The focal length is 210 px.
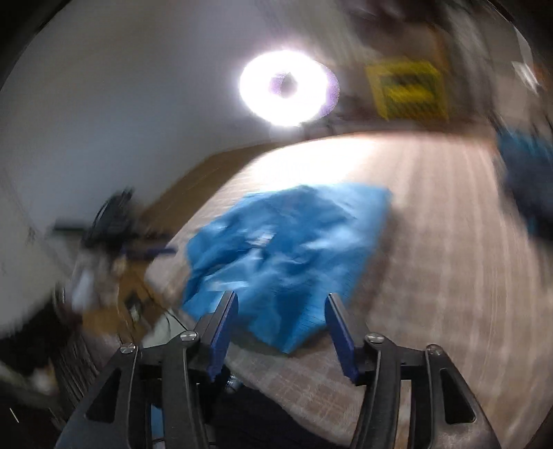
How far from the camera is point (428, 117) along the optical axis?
69.3 centimetres

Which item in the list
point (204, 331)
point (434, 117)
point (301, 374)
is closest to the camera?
point (204, 331)

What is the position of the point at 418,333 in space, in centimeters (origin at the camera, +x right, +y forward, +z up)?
(13.9, 16.2, -9.3)

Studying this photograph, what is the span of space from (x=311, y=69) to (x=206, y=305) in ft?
2.83

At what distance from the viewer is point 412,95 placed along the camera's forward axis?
0.67 metres

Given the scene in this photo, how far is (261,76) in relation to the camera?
2.115 feet

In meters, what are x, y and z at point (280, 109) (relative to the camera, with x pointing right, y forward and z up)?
(0.015, 0.731, 0.504)

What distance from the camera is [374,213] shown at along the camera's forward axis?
0.903 feet

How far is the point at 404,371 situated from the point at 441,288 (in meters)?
0.19

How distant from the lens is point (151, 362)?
0.201 feet

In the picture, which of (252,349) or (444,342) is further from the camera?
(252,349)

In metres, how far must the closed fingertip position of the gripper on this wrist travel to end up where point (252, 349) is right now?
0.16

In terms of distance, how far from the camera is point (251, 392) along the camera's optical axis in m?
0.20

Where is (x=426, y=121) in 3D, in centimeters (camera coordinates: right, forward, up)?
(70.4, 71.2, 55.3)

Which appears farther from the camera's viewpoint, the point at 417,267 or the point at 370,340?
the point at 417,267

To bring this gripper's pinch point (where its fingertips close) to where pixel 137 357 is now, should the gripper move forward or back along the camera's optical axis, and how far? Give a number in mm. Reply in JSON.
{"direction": "back", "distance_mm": 70}

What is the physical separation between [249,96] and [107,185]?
2079 millimetres

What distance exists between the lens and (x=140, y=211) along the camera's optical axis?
2.15 meters

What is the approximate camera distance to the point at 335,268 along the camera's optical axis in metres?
0.24

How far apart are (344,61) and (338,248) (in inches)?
43.13

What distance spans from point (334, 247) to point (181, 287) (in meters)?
0.31

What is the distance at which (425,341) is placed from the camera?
0.497ft

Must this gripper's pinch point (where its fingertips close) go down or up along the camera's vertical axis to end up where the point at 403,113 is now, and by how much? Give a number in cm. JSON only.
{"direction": "up", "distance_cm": 63.3}

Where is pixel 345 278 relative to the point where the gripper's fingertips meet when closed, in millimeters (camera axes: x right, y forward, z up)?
(76, 100, -8)

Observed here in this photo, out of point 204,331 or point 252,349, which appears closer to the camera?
point 204,331

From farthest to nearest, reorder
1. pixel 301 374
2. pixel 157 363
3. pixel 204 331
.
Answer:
pixel 301 374 > pixel 204 331 > pixel 157 363

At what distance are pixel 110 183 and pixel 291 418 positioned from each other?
8.515ft
